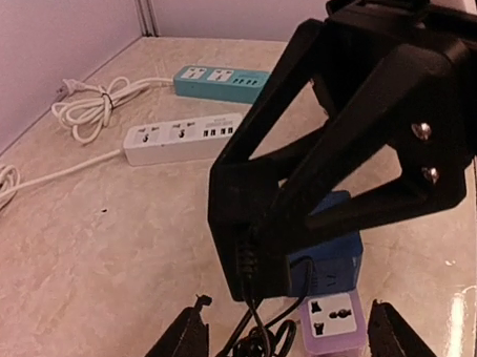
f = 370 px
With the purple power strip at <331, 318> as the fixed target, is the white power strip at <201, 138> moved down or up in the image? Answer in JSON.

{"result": "down"}

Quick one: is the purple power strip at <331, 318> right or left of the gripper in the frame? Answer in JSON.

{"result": "right"}

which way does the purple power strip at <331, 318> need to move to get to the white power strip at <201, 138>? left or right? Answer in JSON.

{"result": "left"}

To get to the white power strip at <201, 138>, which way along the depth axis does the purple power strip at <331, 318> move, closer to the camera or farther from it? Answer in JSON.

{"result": "farther"}

